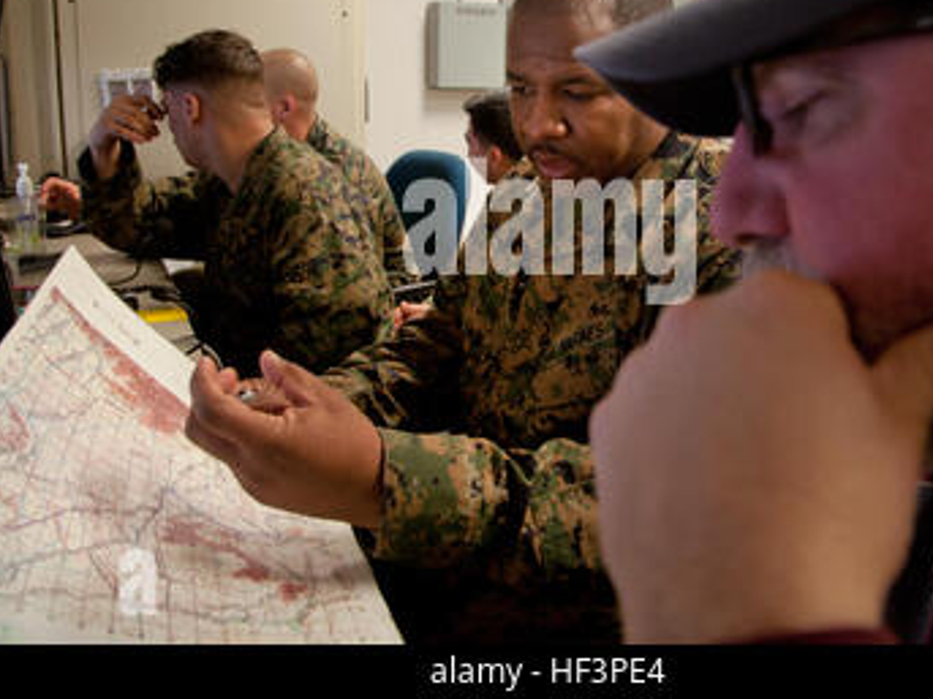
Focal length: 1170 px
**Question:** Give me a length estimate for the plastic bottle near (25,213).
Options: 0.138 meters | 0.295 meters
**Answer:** 0.138 meters

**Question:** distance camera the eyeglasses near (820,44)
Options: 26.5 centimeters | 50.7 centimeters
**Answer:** 50.7 centimeters

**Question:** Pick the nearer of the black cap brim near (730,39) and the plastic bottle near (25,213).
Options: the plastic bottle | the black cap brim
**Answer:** the black cap brim

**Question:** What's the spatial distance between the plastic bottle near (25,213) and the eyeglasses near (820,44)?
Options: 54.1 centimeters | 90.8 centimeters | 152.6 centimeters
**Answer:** 152.6 centimeters

